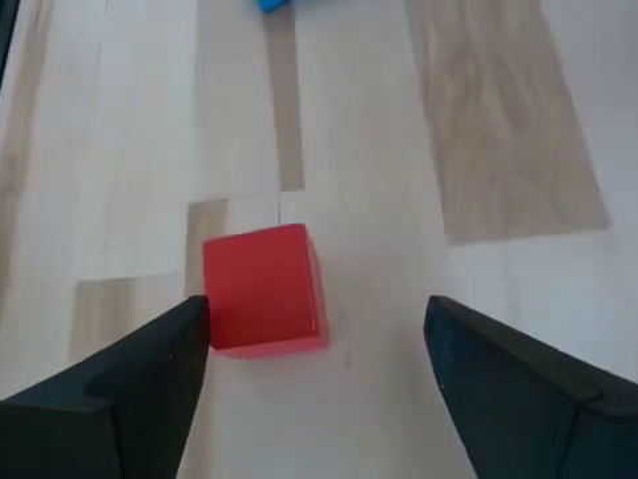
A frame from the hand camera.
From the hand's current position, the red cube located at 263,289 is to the left.
